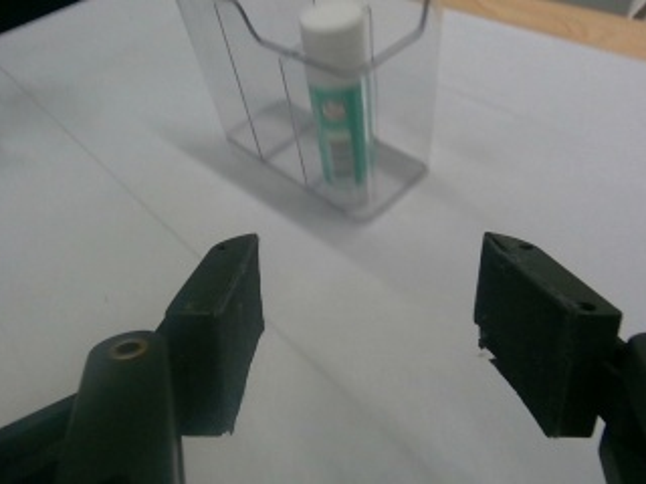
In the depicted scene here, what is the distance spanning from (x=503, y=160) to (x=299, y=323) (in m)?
0.147

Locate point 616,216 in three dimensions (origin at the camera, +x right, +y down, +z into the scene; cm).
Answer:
(14.4, -1.2, 21.1)

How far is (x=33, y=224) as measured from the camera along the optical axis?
0.261 metres

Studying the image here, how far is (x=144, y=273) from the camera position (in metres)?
0.227

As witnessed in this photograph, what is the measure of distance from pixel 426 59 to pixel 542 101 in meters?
0.125

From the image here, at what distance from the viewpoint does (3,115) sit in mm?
349

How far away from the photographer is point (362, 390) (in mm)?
173

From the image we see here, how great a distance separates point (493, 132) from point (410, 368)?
0.523 feet

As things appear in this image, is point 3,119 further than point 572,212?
Yes

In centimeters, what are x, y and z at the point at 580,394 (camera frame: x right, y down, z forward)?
(4.3, 2.5, 7.2)

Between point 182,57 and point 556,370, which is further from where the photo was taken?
point 182,57

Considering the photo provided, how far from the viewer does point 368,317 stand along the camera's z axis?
0.193 m

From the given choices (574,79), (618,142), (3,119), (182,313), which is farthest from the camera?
(3,119)

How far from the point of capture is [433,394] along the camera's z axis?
0.554ft

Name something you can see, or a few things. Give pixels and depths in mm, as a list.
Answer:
- tube (338,95): 176 mm

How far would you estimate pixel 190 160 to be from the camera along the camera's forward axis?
0.925ft

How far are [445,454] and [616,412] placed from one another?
10.1 centimetres

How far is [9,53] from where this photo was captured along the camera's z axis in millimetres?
420
